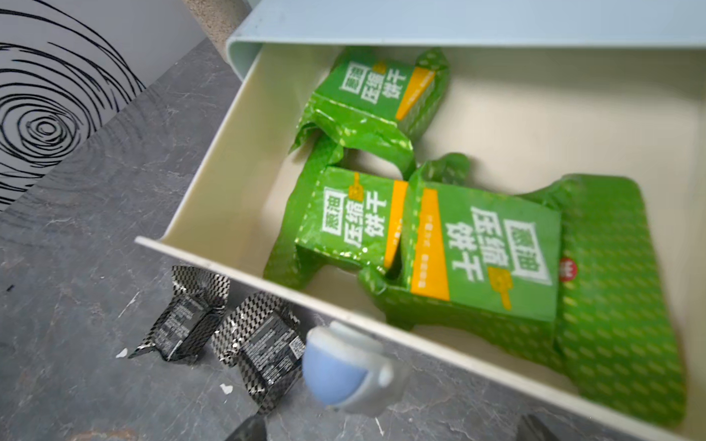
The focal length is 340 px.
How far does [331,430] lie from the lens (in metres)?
0.208

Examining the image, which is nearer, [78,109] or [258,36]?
[258,36]

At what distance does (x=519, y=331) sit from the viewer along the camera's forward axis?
8.6cm

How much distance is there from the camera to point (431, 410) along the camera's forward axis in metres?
0.191

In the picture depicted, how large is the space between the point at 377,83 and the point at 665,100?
99 mm

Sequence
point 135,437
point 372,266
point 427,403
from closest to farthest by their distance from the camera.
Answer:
point 372,266 → point 427,403 → point 135,437

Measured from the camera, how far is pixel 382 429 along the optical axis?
19.6cm

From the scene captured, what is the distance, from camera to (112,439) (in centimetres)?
26.6

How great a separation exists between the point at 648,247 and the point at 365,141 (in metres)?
0.098

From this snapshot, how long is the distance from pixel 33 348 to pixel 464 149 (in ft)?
1.412

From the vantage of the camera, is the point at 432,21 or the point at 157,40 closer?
the point at 432,21

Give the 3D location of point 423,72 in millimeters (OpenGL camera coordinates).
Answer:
(28, 53, -130)

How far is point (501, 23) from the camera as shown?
0.087 metres

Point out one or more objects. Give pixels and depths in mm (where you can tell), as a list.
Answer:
- cream drawer (440, 347)
- clear bluish round knob (337, 373)
- green crinkly foil packets (483, 243): 89 mm

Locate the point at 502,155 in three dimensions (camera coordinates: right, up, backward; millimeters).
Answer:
(58, 23, -123)

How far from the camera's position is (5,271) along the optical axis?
0.437m

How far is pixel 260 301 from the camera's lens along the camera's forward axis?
260 millimetres

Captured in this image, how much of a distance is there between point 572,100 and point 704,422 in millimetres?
96
